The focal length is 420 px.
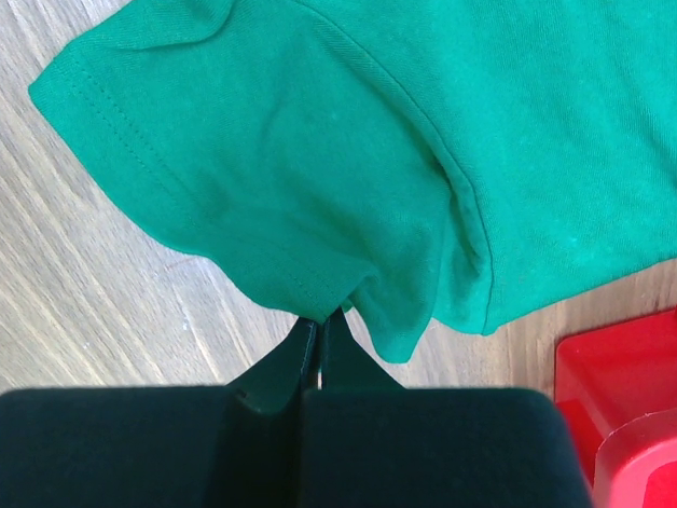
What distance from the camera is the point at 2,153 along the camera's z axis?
0.157 meters

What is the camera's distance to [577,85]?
0.158m

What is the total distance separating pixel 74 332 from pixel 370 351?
0.144 meters

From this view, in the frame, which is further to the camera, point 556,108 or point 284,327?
point 284,327

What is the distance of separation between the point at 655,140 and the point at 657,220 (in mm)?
39

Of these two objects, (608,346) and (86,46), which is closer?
(86,46)

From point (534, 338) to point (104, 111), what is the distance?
22.4 cm

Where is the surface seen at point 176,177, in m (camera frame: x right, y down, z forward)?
(-0.062, -0.029, 0.163)

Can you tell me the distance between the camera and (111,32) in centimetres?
13.7

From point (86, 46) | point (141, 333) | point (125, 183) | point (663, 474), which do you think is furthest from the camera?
point (663, 474)

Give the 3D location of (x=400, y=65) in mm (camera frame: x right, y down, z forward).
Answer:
(22, -67, 150)

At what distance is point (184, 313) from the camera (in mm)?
199

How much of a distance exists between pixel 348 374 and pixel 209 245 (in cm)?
10.3

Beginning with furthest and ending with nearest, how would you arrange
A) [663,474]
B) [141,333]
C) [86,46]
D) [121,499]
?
[663,474]
[141,333]
[86,46]
[121,499]

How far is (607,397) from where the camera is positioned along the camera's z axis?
18.6 centimetres

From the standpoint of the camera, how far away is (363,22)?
5.60 inches

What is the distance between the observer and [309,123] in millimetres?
159

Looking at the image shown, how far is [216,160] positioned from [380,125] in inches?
2.51

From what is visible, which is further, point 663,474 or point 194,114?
point 663,474

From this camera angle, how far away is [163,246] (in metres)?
0.181

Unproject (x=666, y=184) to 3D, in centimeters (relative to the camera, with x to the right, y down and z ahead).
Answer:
(14.2, -3.0, 18.0)

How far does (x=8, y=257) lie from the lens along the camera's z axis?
0.177m
